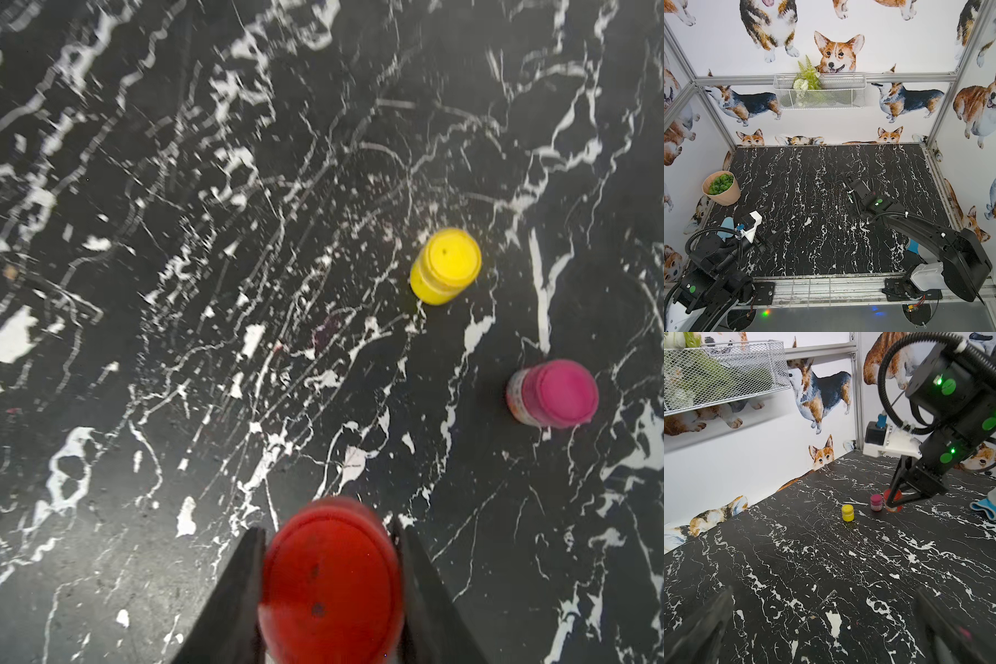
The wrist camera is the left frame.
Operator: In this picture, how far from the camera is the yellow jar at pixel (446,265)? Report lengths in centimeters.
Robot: 20.8 centimeters.
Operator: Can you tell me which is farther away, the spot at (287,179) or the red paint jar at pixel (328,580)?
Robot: The spot at (287,179).
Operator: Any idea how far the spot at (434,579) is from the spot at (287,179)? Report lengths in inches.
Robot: 9.0 inches.
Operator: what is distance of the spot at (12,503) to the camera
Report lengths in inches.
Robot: 8.0 inches.
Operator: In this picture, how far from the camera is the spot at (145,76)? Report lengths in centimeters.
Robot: 25.6 centimeters.
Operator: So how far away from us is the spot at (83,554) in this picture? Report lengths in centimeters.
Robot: 19.9 centimeters.
